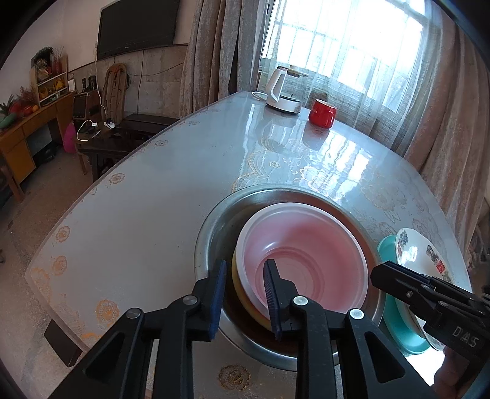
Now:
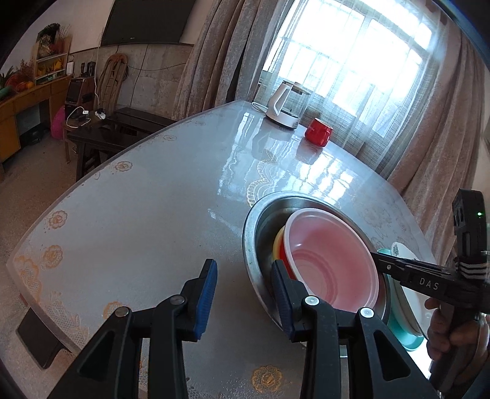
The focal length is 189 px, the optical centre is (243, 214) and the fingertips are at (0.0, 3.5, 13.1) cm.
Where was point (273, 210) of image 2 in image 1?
[246, 206]
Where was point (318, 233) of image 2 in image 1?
[301, 228]
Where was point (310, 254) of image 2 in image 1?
[294, 251]
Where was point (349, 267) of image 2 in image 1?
[338, 264]
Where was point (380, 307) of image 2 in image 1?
[372, 308]
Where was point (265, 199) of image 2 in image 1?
[234, 197]
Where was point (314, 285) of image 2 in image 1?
[299, 284]
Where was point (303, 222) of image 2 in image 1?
[279, 218]
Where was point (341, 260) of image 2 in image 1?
[330, 256]
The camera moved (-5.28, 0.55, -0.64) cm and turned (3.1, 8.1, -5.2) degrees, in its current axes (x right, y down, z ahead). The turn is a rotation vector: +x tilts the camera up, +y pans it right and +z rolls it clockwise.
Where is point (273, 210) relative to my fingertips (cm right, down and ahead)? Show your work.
Same point in image 1: (246, 206)
Lens distortion: small
With the camera's turn undone = (246, 206) rotated by (-3.1, -8.1, 5.2) degrees = (219, 215)
Shift in x = 219 − 273 = -54 px
Pixels from centre = 219 − 243 = -24 px
Depth = (focal length × move right − pixels from centre × move ahead) / shift = (189 × (-5.28) − (-24) × (-0.64)) / (-54) = (-997.92 − 15.36) / (-54) = -1013.28 / (-54) = 18.8 cm
Right of the camera = (x − centre x) × depth / focal length = (273 − 243) × 18.8 / 189 = 3.0 cm
Down from the camera = (y − centre y) × depth / focal length = (210 − 214) × 18.8 / 189 = -0.4 cm
From the fingertips = (right, down, depth) − fingertips = (3.0, -0.4, 18.8) − (0.0, 3.5, 13.1) = (3.0, -3.9, 5.7) cm
Between the fingers? no
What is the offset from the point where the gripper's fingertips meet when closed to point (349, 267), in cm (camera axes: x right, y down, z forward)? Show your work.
Same point in image 1: (338, 264)
Lens distortion: too large to triangulate
Depth by eye ≈ 17.3 cm
Right of the camera ≈ 11.3 cm
Down from the camera ≈ 5.7 cm
From the fingertips = (right, down, depth) − fingertips = (11.3, 5.7, 17.3) − (0.0, 3.5, 13.1) = (11.3, 2.2, 4.2) cm
Between the fingers? no
